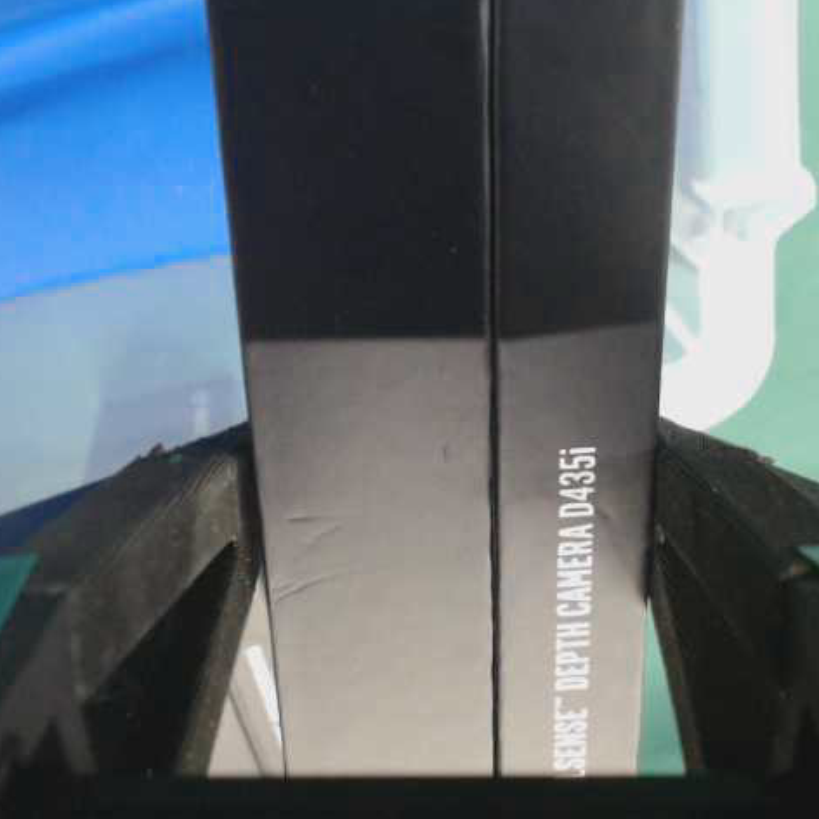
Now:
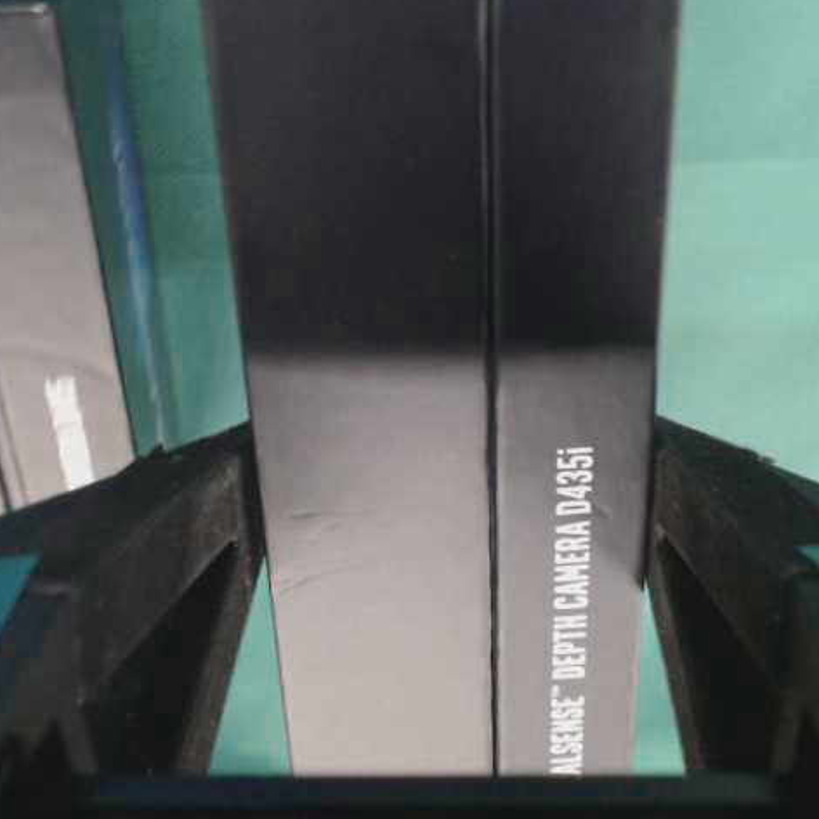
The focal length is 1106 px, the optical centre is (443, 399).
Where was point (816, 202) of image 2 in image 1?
hidden
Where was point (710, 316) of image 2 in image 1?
hidden
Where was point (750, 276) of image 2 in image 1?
hidden
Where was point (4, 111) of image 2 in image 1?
hidden
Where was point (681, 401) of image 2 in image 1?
hidden
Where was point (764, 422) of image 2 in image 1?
hidden
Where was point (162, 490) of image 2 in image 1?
on the gripper
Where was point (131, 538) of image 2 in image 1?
on the gripper
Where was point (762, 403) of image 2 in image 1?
hidden
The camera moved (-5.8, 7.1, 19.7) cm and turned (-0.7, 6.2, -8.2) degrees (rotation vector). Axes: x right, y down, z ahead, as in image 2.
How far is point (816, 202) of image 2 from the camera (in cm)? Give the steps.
In image 1: hidden, so can't triangulate
Estimated depth: about 29.9 cm
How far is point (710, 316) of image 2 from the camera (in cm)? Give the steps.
In image 1: hidden, so can't triangulate
Estimated depth: about 31.0 cm
